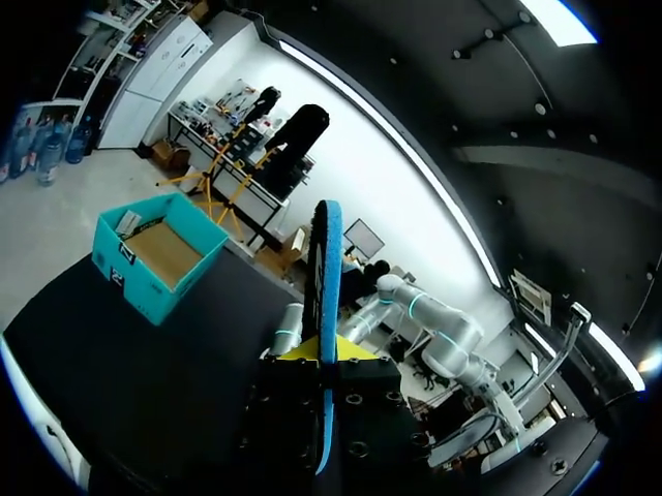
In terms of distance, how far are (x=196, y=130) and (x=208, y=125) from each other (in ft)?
0.625

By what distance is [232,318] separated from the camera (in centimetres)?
66.2

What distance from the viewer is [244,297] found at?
0.801 m

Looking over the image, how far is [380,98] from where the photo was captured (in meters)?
2.386

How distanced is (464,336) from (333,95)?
3.422 meters

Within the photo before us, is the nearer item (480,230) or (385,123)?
(385,123)

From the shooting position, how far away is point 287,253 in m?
2.732

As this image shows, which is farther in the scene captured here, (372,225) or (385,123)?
(372,225)

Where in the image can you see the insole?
[329,271]

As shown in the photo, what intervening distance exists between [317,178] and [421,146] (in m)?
1.605

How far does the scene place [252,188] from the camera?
10.202 ft

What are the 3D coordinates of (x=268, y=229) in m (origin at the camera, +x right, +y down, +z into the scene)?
(-0.937, -0.359, 3.269)

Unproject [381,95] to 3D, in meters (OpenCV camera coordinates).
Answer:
(0.712, -2.165, 2.368)

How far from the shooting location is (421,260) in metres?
3.665

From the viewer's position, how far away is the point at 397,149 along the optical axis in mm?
3023

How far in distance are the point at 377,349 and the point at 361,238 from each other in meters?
1.827

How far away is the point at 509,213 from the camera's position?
2872 millimetres

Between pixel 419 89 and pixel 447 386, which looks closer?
pixel 419 89
